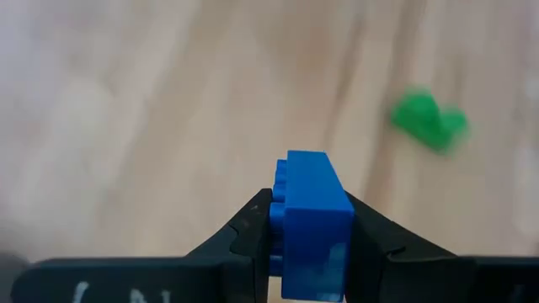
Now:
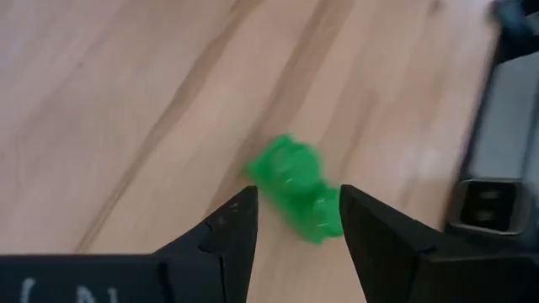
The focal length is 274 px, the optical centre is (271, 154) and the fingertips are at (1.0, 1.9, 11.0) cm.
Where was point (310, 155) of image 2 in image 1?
[428, 98]
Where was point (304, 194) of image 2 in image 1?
[428, 121]
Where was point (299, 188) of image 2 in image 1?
[422, 118]
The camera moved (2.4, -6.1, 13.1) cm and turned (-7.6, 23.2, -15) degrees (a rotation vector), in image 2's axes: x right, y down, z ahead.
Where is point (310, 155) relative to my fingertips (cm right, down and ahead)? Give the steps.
Match in image 1: (428, 98)
Lens distortion: small
Without the rotation = (428, 98) rotated by (7.6, -23.2, 15) degrees = (318, 94)
Shift in y = 94 − 155 = -61 px
Pixels from centre = 94 − 154 = -60 px
Depth = (focal length × move down − pixels from centre × move ahead) ÷ shift = (274 × (-6.1) − (-60) × 13.1) ÷ (-61) = (-1671.4 − (-786)) ÷ (-61) = -885.4 ÷ (-61) = 14.5 cm
Right of the camera = (x − centre x) × depth ÷ focal length = (310 − 271) × 14.5 ÷ 274 = 2.1 cm
Down from the camera = (y − centre y) × depth ÷ focal length = (155 − 154) × 14.5 ÷ 274 = 0.1 cm
From the fingertips = (right, down, depth) − fingertips = (2.1, 0.1, 14.5) − (1.0, 1.9, 11.0) = (1.1, -1.8, 3.5) cm
Would closing now pinch that exact spot? no
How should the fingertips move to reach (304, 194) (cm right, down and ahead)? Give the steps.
Match in image 1: (428, 121)
Lens distortion: small
Without the rotation = (428, 121) rotated by (7.6, -23.2, 15) degrees = (312, 114)
Shift in y = 114 − 194 = -80 px
Pixels from centre = 114 − 154 = -40 px
Depth = (focal length × move down − pixels from centre × move ahead) ÷ shift = (274 × (-6.1) − (-40) × 13.1) ÷ (-80) = (-1671.4 − (-524)) ÷ (-80) = -1147.4 ÷ (-80) = 14.3 cm
Right of the camera = (x − centre x) × depth ÷ focal length = (304 − 271) × 14.3 ÷ 274 = 1.7 cm
Down from the camera = (y − centre y) × depth ÷ focal length = (194 − 154) × 14.3 ÷ 274 = 2.1 cm
From the fingertips = (right, down, depth) − fingertips = (1.7, 2.1, 14.3) − (1.0, 1.9, 11.0) = (0.7, 0.2, 3.3) cm
Would closing now pinch that exact spot? no
